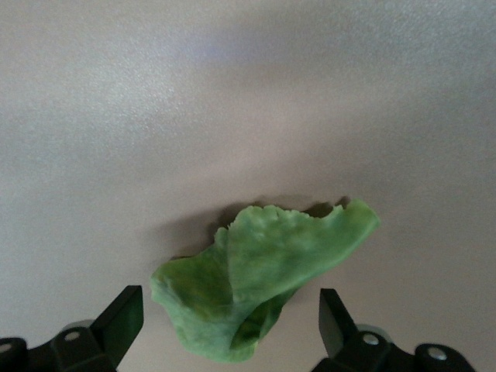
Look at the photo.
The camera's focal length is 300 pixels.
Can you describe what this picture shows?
A crumpled green leaf, like lettuce or cabbage, lies on a plain greyish surface with two black gripper fingers at the bottom edge.

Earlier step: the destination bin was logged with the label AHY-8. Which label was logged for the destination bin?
AHY-8

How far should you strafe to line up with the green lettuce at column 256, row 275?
0.013 meters to the right

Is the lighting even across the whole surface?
No, there is a brighter glare toward the upper left and dimmer patches elsewhere.

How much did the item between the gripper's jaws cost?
The photo can't show what it cost.

